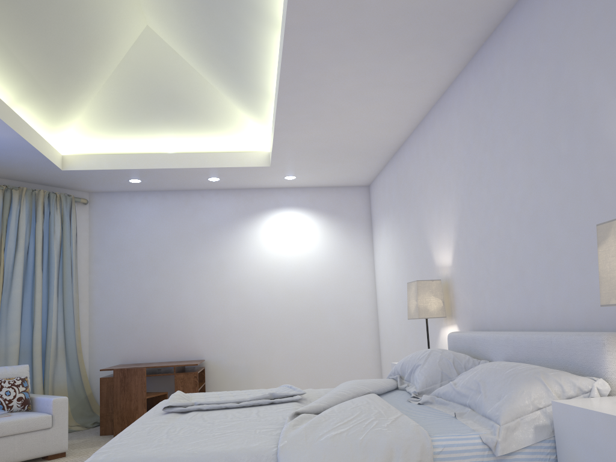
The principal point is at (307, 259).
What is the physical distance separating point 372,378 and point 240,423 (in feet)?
13.2

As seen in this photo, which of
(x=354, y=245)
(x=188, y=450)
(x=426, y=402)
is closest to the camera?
(x=188, y=450)

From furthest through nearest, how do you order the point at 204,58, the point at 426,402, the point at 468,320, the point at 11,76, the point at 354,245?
the point at 354,245
the point at 204,58
the point at 11,76
the point at 468,320
the point at 426,402

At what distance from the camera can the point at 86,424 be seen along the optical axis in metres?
5.39

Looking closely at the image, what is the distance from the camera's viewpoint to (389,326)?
5576 mm

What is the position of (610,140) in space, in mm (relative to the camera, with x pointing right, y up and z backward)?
(1184, 467, -2087)

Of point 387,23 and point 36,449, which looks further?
point 36,449

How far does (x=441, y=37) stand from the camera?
3060 mm

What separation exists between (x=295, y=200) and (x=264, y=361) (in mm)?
1866

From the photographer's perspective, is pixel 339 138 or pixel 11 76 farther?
pixel 339 138

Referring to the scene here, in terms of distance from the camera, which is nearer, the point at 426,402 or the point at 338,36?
the point at 426,402

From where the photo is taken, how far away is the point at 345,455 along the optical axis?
1706mm

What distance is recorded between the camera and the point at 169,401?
8.32 feet

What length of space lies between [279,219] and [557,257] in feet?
12.9

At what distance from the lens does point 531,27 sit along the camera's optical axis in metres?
2.62

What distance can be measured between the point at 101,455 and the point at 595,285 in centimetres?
200

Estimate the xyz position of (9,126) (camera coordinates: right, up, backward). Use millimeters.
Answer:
(-2240, 999, -4003)

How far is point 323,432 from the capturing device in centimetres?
183

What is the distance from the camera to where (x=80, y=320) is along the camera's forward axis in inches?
223

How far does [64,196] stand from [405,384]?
13.9ft

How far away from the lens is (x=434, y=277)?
164 inches

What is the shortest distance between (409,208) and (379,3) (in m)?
2.25

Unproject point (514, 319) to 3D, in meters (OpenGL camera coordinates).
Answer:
(1.13, -0.33, -2.91)
